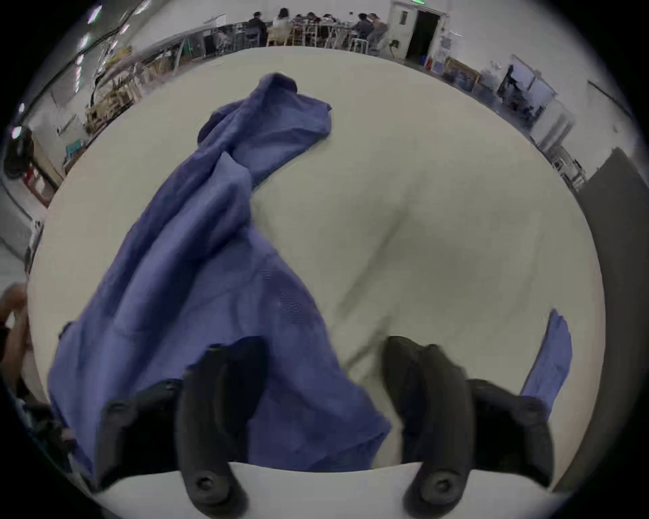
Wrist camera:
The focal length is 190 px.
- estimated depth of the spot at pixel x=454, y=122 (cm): 22
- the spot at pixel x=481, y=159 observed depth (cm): 20
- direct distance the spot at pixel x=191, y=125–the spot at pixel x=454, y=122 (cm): 57
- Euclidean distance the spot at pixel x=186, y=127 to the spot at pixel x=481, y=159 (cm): 62
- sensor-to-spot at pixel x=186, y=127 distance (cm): 32
